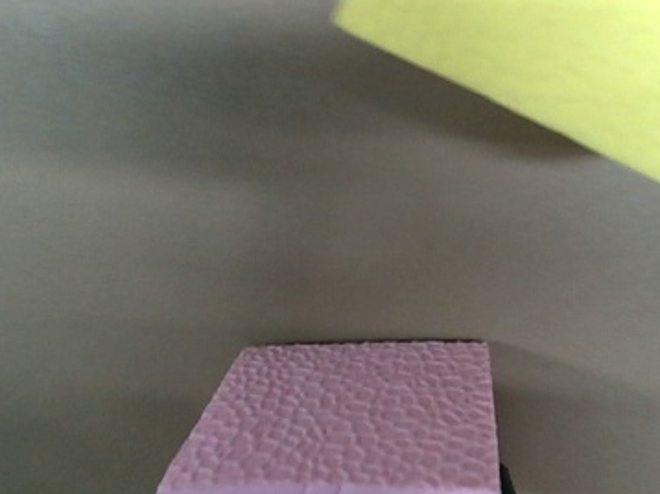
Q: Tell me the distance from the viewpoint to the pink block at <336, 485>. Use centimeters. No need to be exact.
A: 12 centimeters
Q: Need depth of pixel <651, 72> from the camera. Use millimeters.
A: 94 millimeters
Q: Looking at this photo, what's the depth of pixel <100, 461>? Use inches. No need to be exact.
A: 8 inches
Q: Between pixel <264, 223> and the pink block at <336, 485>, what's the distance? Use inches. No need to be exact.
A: 3 inches
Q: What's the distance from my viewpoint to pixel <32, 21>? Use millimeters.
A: 173 millimeters
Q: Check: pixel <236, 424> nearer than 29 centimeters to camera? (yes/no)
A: yes
